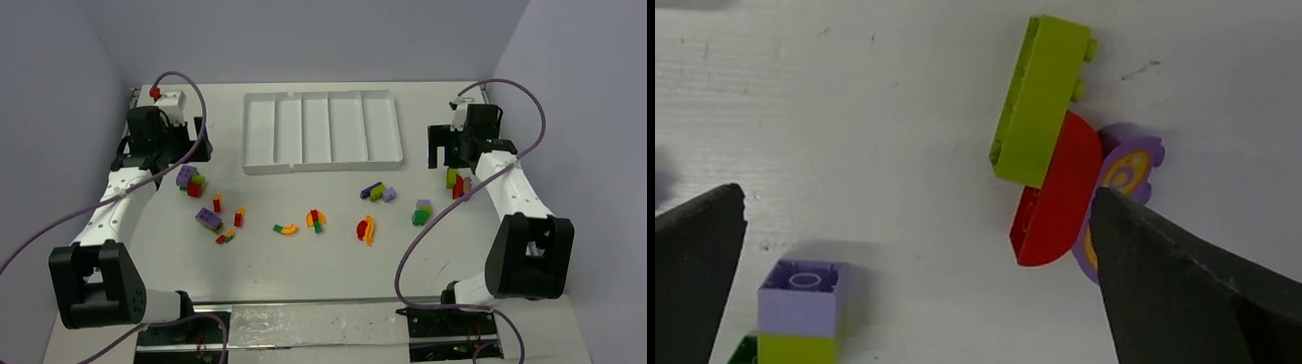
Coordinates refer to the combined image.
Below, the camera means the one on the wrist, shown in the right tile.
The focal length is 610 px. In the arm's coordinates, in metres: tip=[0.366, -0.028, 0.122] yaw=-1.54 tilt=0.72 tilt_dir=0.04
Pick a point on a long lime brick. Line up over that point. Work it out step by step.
Long lime brick: at (1040, 97)
Spot straight below the gripper: (931, 127)
Gap right in the picture: about 0.043 m
Gap up in the picture: about 0.016 m
Picture right, in the arm's axes = (cos(yaw), sin(yaw)) = (cos(-1.54), sin(-1.54)) = (0.031, -1.000)
Picture up, in the arm's axes = (-sin(yaw), cos(yaw)) = (1.000, 0.031)
Move = gap right * picture right + gap up * picture up = 0.043 * (0.031, -1.000) + 0.016 * (1.000, 0.031) = (0.017, -0.043) m
New position = tip + move = (0.366, -0.028) + (0.017, -0.043) = (0.383, -0.071) m
Distance to move = sqrt(0.017^2 + (-0.043)^2) = 0.046 m
Lined up to begin with (within 0.02 m)? 0.046 >= 0.02, so no
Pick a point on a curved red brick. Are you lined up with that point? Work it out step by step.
Curved red brick: at (1056, 190)
Spot straight below the gripper: (931, 127)
Gap right in the picture: about 0.049 m
Gap up in the picture: about -0.021 m
Picture right, in the arm's axes = (cos(yaw), sin(yaw)) = (cos(-1.54), sin(-1.54)) = (0.031, -1.000)
Picture up, in the arm's axes = (-sin(yaw), cos(yaw)) = (1.000, 0.031)
Move = gap right * picture right + gap up * picture up = 0.049 * (0.031, -1.000) + (-0.021) * (1.000, 0.031) = (-0.019, -0.050) m
New position = tip + move = (0.366, -0.028) + (-0.019, -0.050) = (0.347, -0.078) m
Distance to move = sqrt((-0.019)^2 + (-0.050)^2) = 0.053 m
Lined up (within 0.02 m)? 0.053 >= 0.02, so no
